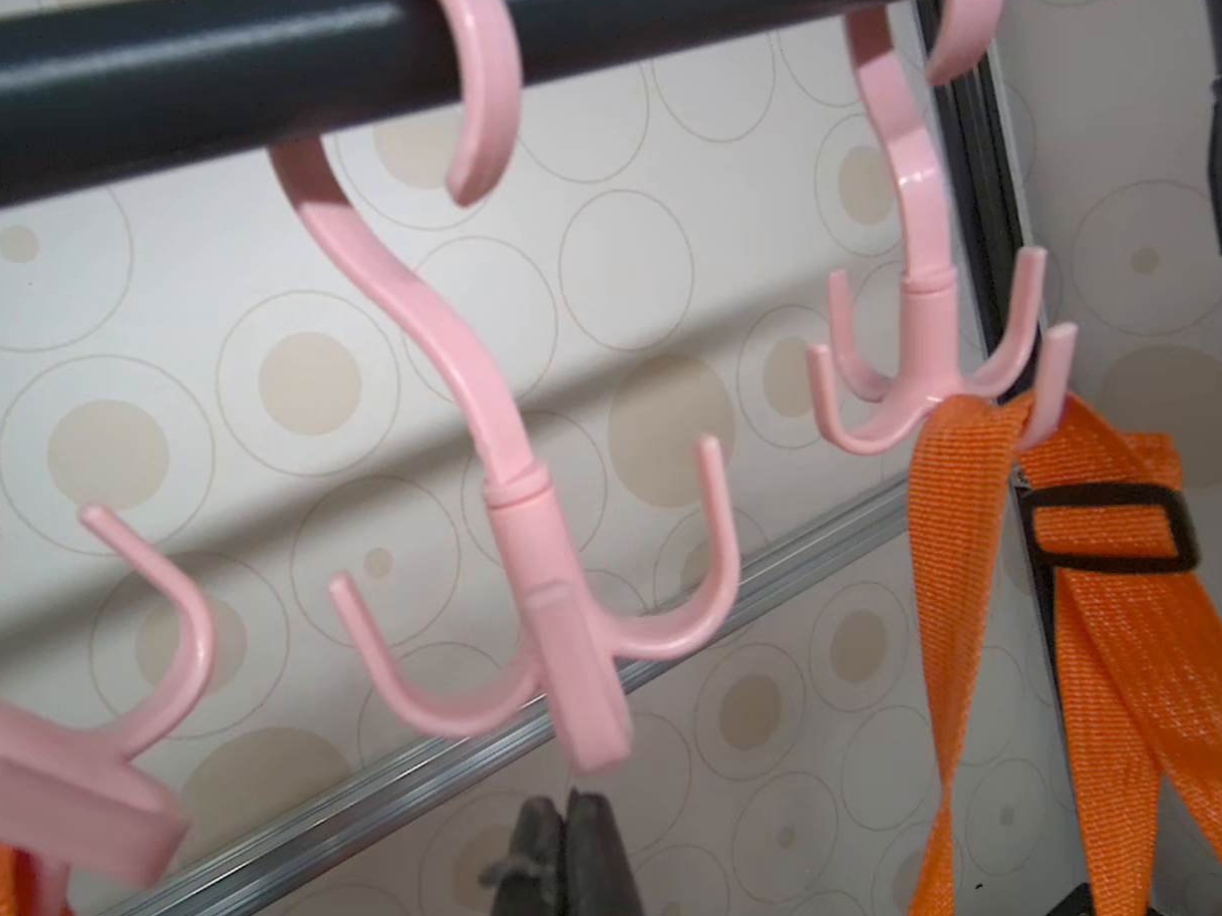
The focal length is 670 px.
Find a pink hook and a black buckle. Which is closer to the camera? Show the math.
Pink hook: pixel (482, 31), depth ≈ 8.5 cm
Black buckle: pixel (1104, 491), depth ≈ 15.4 cm
Comparison: 8.5 < 15.4
Answer: pink hook
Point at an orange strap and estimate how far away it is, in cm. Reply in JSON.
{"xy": [1157, 687], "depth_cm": 16.7}
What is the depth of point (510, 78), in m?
0.09
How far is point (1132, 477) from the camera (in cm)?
15.0
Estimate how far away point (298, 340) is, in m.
0.40
